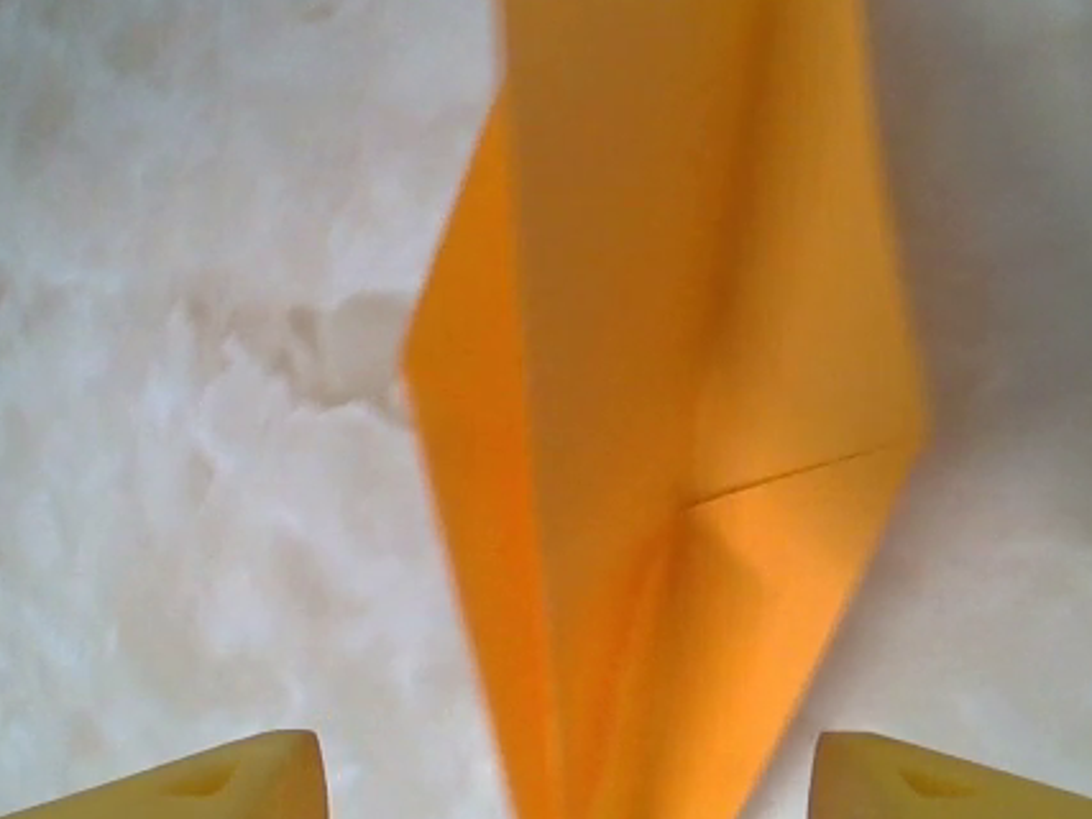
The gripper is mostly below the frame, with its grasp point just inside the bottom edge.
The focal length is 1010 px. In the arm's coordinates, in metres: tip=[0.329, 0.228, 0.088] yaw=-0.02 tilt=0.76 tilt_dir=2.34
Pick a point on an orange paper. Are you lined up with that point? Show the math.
Orange paper: pixel (661, 372)
Going straight down, the gripper lands at: (816, 664)
Offset right in the image ≈ -0.020 m
Offset up in the image ≈ 0.044 m
Image right, in the arm's axes = (cos(yaw), sin(yaw)) = (cos(-0.02), sin(-0.02)) = (1.000, -0.020)
Image up, in the arm's axes = (-sin(yaw), cos(yaw)) = (0.020, 1.000)
Move = offset right × image right + offset up × image up = -0.020 × (1.000, -0.020) + 0.044 × (0.020, 1.000) = (-0.019, 0.044) m
New position = tip + move = (0.329, 0.228) + (-0.019, 0.044) = (0.310, 0.272) m
Distance to move = √((-0.019)² + 0.044²) = 0.048 m
Lined up (within 0.02 m)? 0.048 ≥ 0.02, so no
